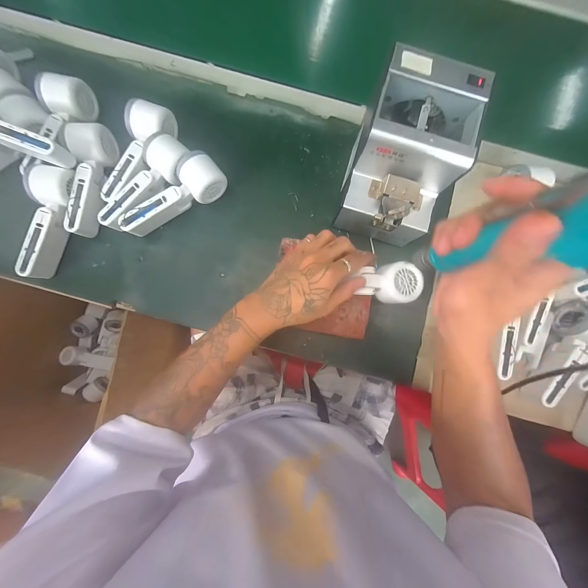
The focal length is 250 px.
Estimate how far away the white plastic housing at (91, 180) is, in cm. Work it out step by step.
Endpoints: (92, 122), (91, 238)
True size ≈ 17.2 cm
Size in pixels = √((92 − 91)² + (238 − 122)²) = 116 px
Depth = focal length × true size / size in pixels = 250 × 17.2 / 116 = 37.1 cm
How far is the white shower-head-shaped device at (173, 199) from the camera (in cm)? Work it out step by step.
Endpoints: (127, 233), (211, 158)
True size ≈ 17.3 cm
Size in pixels = √((211 − 127)² + (233 − 158)²) = 113 px
Depth = focal length × true size / size in pixels = 250 × 17.3 / 113 = 38.3 cm
